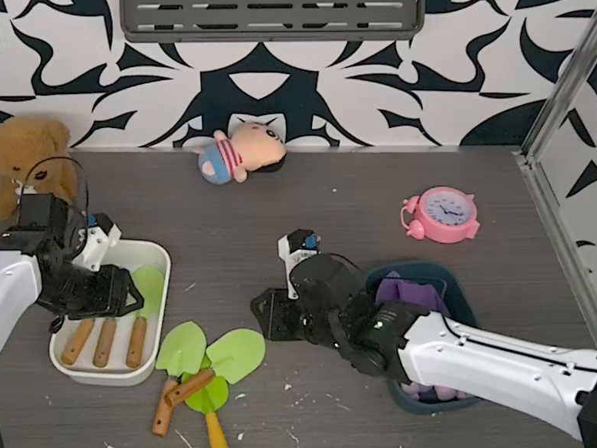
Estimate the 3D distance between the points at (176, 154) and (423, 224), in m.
0.526
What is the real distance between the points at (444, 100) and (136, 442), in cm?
86.8
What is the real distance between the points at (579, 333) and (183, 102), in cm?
82.9
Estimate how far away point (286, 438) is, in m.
0.866
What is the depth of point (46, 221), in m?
0.727
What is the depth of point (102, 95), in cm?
116.6
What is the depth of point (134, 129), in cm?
122.9
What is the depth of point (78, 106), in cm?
118.9
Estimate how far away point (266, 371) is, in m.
0.928
